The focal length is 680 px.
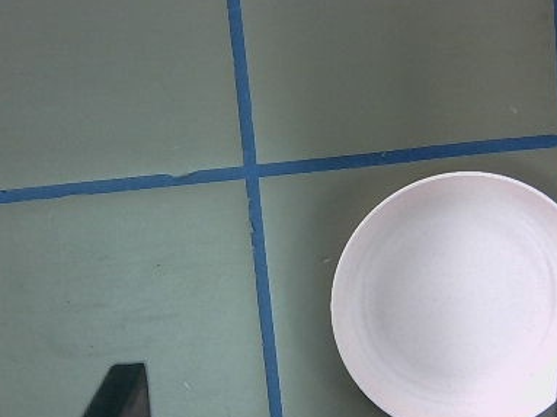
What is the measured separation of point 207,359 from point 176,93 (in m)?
0.21

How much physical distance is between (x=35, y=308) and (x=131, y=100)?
0.585ft

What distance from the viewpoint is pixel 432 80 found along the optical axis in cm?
51.0

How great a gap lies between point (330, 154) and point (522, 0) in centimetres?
18.3

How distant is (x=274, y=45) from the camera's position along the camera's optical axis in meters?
0.51

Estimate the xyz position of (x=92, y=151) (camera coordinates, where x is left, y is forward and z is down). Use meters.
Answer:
(0.141, 0.523, -0.043)

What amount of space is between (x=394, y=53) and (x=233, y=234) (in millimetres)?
184

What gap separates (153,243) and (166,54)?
0.471ft

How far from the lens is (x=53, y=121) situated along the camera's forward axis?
522 millimetres

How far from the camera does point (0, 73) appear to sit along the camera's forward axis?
0.52 metres

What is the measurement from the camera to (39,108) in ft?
1.71

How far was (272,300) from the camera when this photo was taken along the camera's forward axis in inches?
20.82

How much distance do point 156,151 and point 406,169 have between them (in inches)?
7.51

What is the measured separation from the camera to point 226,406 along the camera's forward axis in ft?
1.76

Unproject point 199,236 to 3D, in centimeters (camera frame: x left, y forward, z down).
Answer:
(6.0, 52.6, 2.1)

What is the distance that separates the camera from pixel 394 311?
0.52 metres

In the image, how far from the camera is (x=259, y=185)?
0.52 m

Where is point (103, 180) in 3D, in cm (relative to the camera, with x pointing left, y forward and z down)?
(13.3, 52.5, -2.1)
